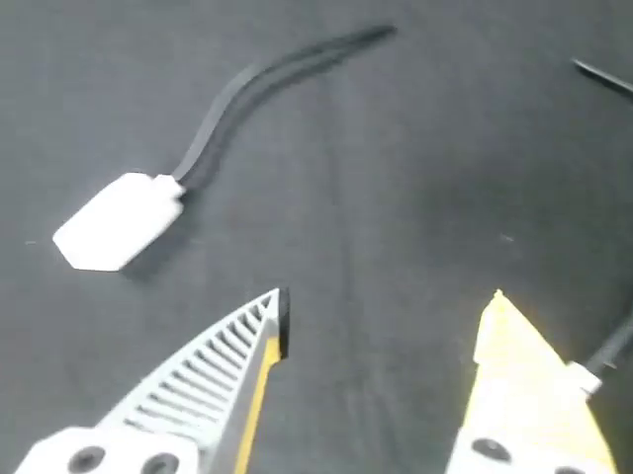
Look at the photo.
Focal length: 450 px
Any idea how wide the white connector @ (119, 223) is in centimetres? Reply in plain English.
Just about 3.6 centimetres.
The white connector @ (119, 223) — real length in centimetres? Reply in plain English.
6.4 centimetres or so.
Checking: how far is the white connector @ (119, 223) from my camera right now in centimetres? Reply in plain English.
Estimated at 21.1 centimetres.
